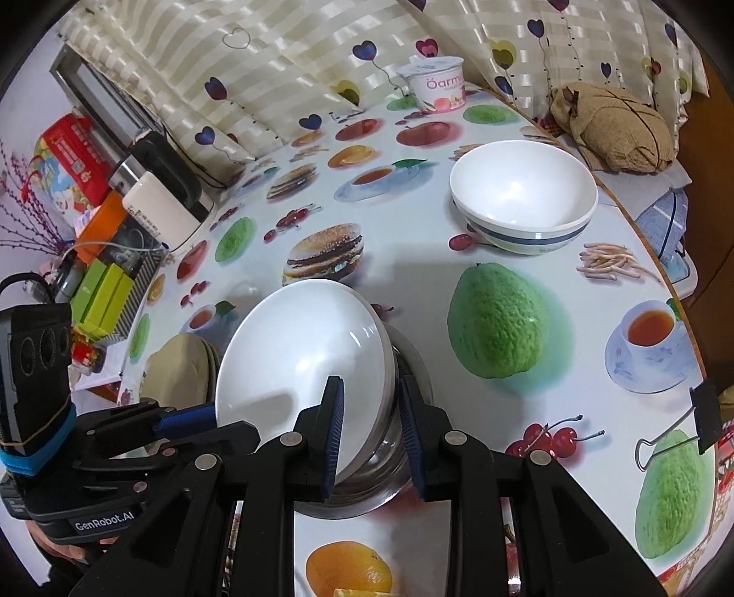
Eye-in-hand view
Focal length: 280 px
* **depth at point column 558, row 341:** 0.157 meters
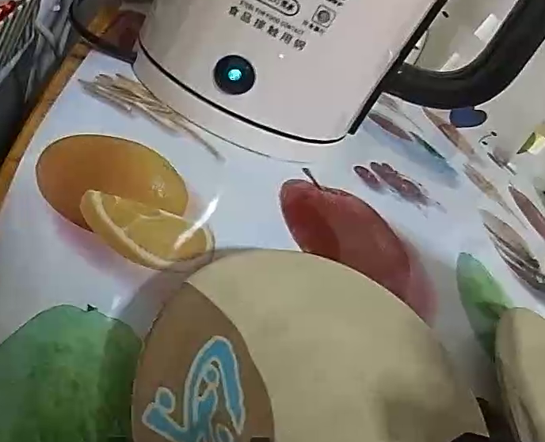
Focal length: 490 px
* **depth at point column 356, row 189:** 0.298 meters
